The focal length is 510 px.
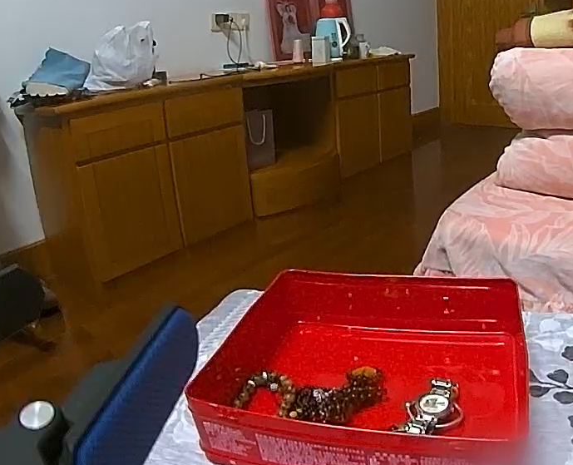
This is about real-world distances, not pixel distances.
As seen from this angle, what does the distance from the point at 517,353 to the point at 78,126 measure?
1.48 meters

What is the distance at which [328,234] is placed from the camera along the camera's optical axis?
6.816 ft

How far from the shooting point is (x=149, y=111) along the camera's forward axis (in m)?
1.71

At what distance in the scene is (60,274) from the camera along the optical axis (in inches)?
76.87

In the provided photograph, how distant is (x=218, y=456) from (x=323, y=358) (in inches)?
6.70

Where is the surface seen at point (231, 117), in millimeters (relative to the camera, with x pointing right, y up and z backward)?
(-224, 441, -1974)

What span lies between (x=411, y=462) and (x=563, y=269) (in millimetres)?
612

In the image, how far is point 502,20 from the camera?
341.8 centimetres

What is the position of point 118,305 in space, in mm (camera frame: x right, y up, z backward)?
(-586, -258, -1692)

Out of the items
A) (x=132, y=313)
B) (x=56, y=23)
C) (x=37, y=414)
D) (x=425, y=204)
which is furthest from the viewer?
(x=425, y=204)

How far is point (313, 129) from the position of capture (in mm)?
2518

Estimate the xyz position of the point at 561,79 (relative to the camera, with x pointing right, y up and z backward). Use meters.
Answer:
(0.535, 0.298, -0.867)

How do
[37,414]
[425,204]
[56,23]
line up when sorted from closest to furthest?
[37,414], [56,23], [425,204]

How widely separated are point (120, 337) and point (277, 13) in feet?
6.34

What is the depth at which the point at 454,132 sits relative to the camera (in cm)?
361.9

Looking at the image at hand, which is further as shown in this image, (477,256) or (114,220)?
(114,220)

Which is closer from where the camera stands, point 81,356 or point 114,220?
point 81,356

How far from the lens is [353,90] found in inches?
99.07

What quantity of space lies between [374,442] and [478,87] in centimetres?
394.9

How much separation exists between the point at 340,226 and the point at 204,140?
2.214 ft

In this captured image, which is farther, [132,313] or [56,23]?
[56,23]

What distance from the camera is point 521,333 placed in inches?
15.45

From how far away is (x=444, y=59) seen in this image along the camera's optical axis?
3896 mm
